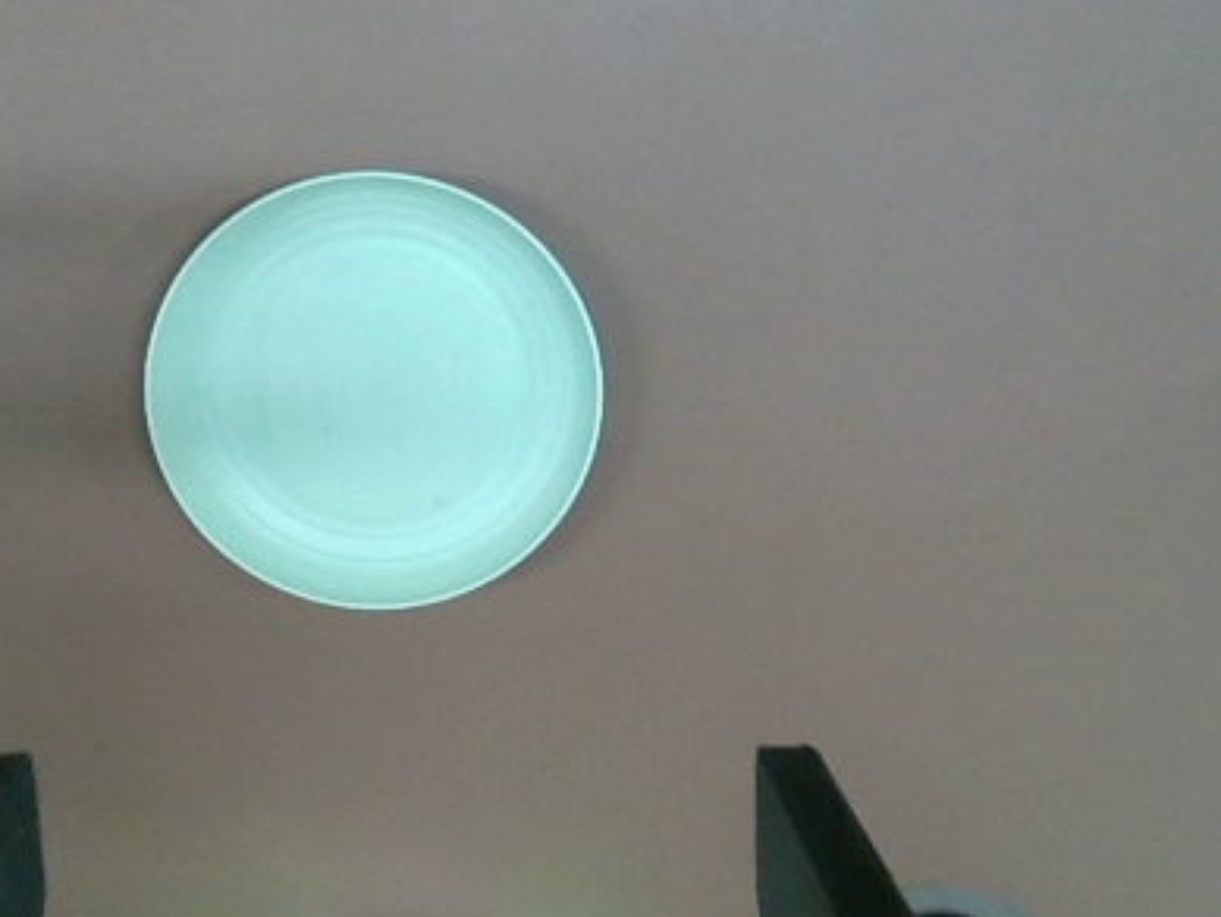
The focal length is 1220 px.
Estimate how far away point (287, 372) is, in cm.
60.9
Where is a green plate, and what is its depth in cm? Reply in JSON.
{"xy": [375, 390], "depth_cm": 61.2}
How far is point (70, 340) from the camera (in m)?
0.61
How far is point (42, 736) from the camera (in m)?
0.66
